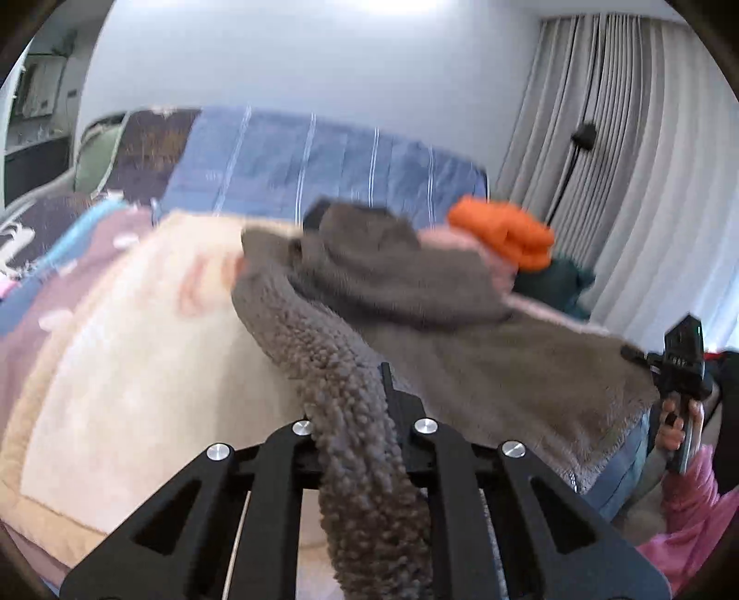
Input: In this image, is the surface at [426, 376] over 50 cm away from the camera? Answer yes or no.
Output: No
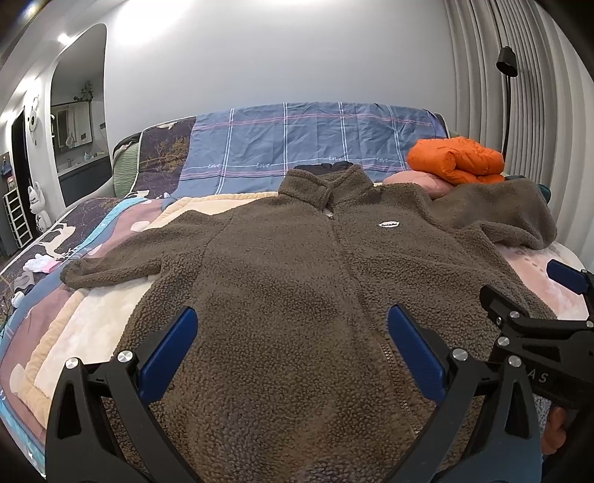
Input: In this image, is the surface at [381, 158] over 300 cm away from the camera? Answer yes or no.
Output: No
